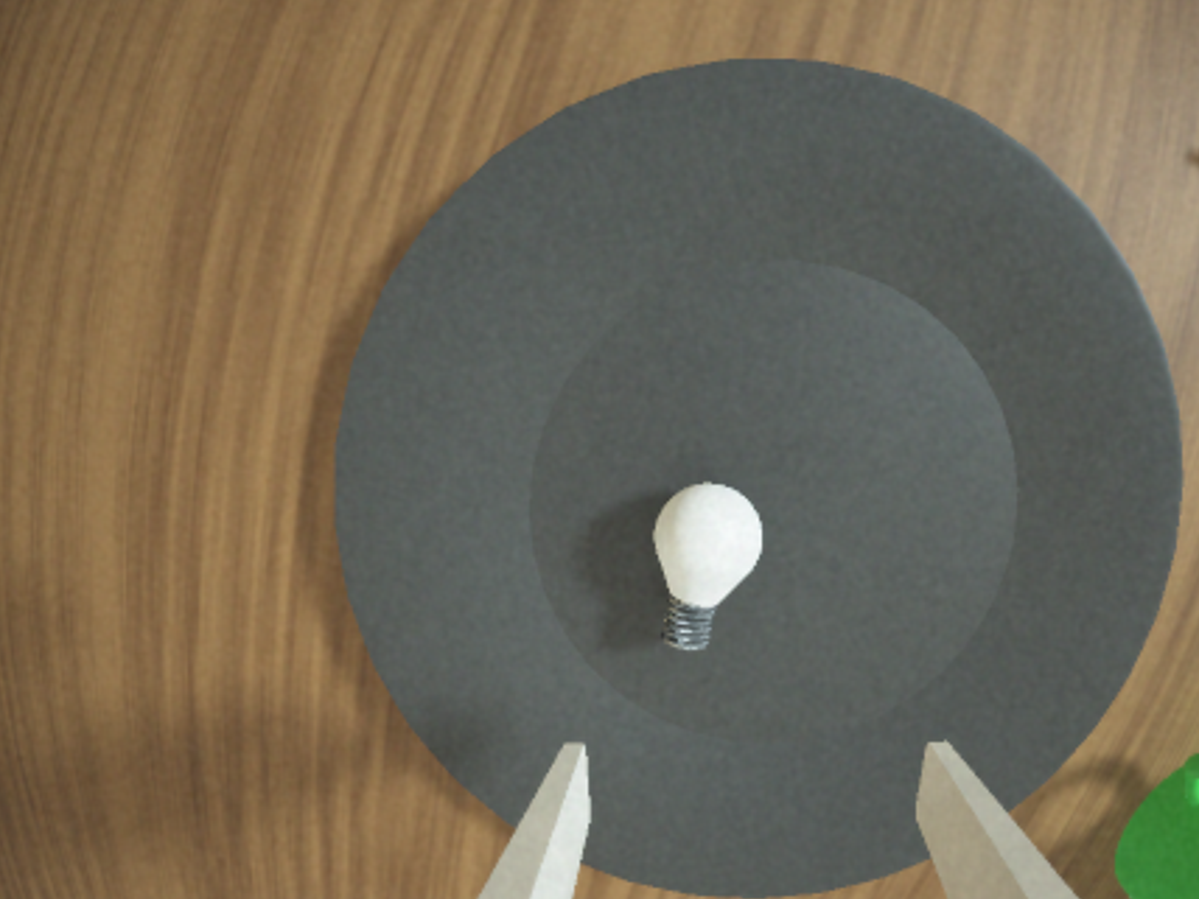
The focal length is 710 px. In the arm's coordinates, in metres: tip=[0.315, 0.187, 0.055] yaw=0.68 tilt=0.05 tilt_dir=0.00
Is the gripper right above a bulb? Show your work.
Bulb: at (704, 555)
Where the gripper would land: (721, 595)
Offset right in the picture ≈ -0.006 m
Offset up in the picture ≈ 0.021 m
Picture right, in the arm's axes = (cos(yaw), sin(yaw)) = (cos(0.68), sin(0.68)) = (0.778, 0.629)
Picture up, in the arm's axes = (-sin(yaw), cos(yaw)) = (-0.629, 0.778)
Move = offset right × picture right + offset up × picture up = -0.006 × (0.778, 0.629) + 0.021 × (-0.629, 0.778) = (-0.018, 0.013) m
New position = tip + move = (0.315, 0.187) + (-0.018, 0.013) = (0.297, 0.200) m
Distance to move = √((-0.018)² + 0.013²) = 0.022 m
Lined up (within 0.02 m)? 0.022 ≥ 0.02, so no
